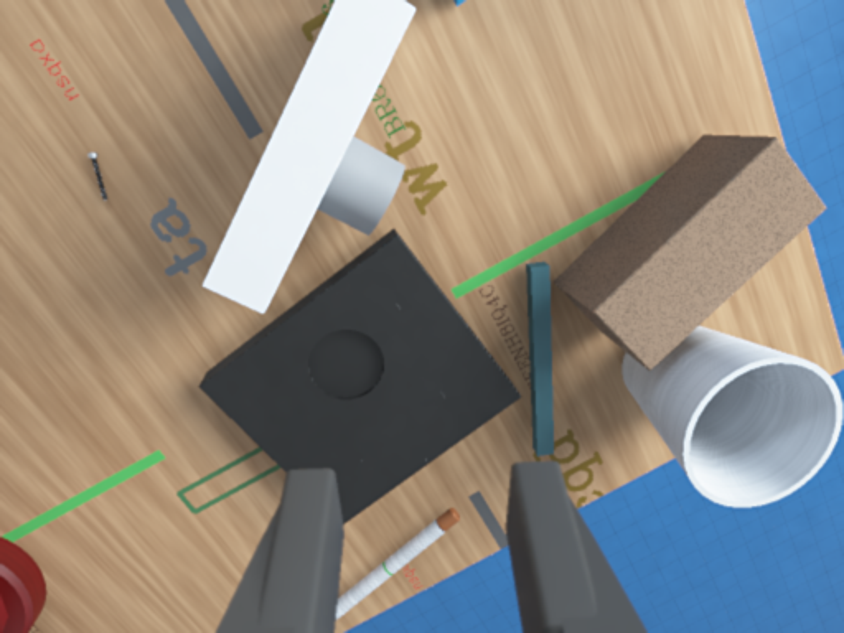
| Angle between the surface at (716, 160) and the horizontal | 90° |
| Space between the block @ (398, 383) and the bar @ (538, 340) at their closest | 12 mm |
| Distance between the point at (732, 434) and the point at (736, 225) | 130 mm |
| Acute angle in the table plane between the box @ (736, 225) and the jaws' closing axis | 44° |
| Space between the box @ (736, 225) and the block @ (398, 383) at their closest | 56 mm |
